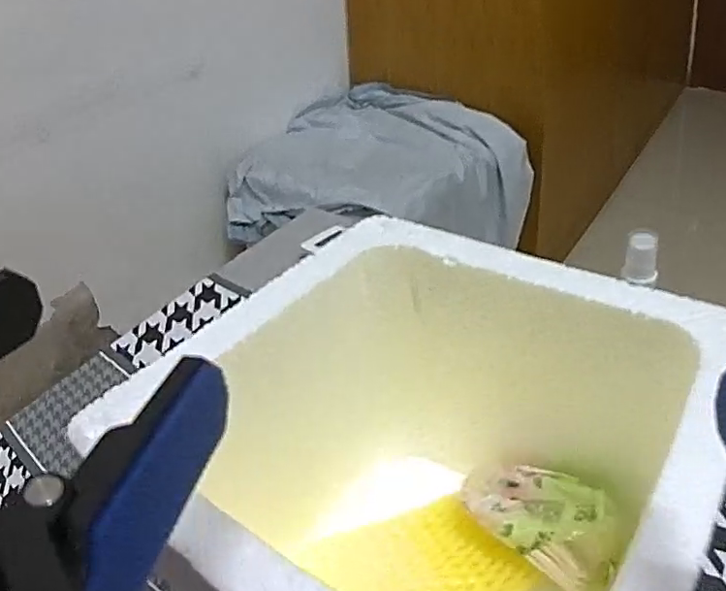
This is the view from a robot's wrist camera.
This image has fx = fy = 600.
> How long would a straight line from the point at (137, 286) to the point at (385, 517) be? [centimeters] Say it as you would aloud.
one hundred eleven centimetres
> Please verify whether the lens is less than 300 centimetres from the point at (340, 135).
yep
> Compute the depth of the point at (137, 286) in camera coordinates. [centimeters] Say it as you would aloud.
one hundred twenty-seven centimetres
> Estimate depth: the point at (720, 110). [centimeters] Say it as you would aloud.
two hundred seventy-eight centimetres
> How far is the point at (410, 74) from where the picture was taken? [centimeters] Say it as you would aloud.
one hundred forty-eight centimetres
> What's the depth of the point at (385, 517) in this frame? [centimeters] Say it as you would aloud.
twenty-nine centimetres
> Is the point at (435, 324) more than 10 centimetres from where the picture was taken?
yep
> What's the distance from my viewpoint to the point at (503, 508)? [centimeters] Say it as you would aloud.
twenty-five centimetres
